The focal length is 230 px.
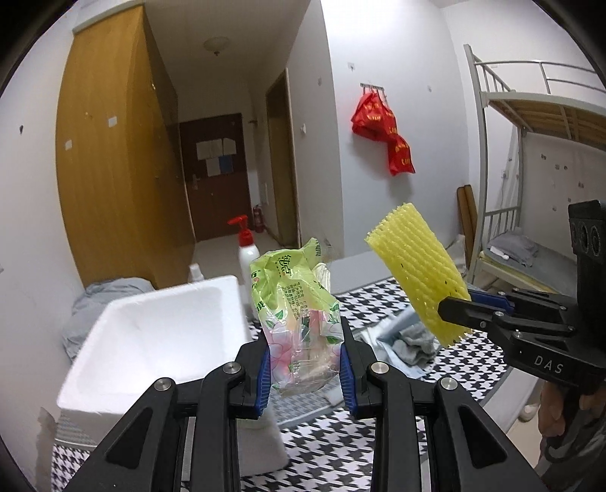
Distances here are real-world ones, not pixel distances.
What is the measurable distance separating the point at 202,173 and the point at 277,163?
1496 millimetres

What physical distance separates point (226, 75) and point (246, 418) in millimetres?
3853

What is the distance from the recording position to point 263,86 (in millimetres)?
2393

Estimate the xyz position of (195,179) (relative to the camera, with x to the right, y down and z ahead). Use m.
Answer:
(-1.768, -1.350, 3.303)

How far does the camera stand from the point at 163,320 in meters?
0.24

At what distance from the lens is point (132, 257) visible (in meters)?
1.16

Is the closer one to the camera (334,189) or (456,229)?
(334,189)

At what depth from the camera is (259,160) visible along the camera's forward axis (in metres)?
3.27

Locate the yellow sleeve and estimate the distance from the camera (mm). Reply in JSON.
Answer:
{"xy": [420, 280], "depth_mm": 148}

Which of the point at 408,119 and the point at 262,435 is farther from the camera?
the point at 408,119

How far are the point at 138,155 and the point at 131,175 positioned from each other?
0.774 ft

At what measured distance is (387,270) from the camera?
0.59m

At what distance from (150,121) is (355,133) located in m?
1.65

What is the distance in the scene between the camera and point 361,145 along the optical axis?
1.35 m

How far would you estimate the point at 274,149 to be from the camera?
101.95 inches

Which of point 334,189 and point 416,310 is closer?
point 416,310

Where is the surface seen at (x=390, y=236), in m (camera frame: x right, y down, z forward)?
(0.057, -0.018, 0.147)

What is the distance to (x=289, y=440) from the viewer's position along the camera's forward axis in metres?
0.22

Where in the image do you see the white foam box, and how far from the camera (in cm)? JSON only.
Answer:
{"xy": [152, 341], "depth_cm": 24.2}

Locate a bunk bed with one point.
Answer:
(547, 115)

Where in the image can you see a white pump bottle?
[248, 261]
